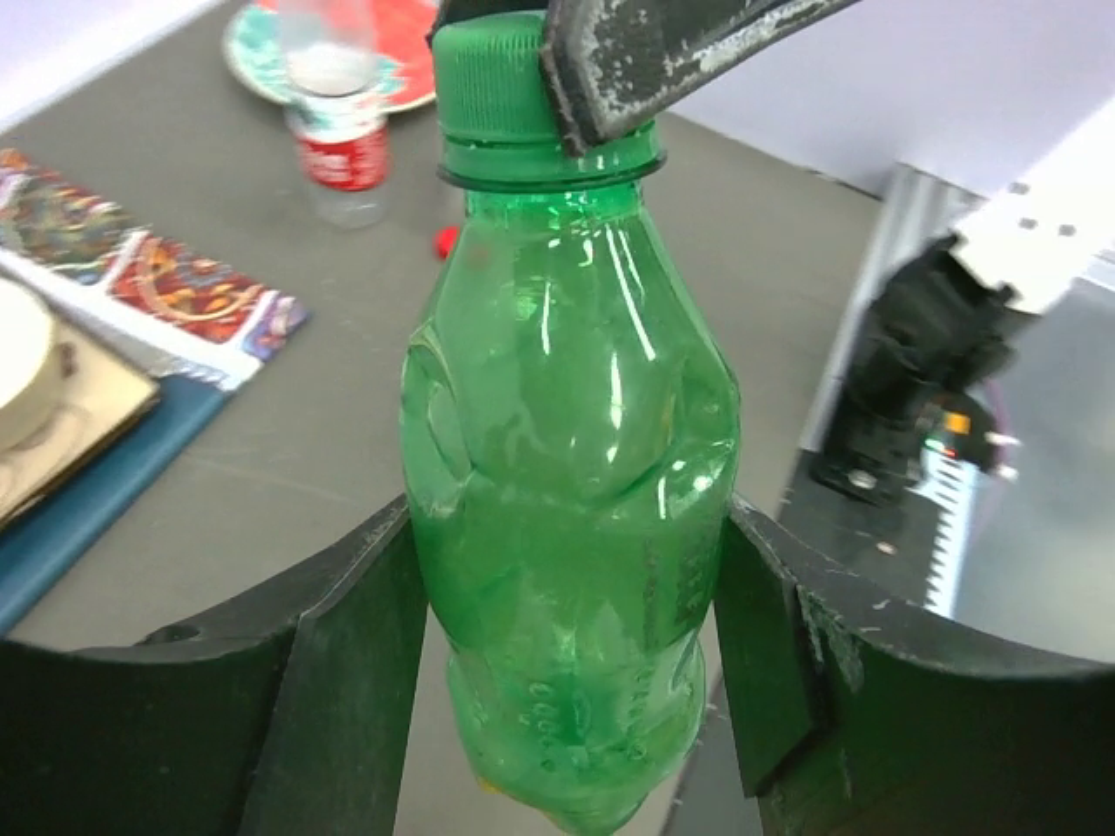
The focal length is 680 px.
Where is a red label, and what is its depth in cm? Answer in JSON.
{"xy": [349, 161], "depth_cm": 50.0}
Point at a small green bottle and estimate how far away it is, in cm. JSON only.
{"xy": [567, 453], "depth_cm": 10.4}
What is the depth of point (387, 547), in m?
0.111
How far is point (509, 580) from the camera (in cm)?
11.5
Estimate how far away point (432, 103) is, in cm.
65.8
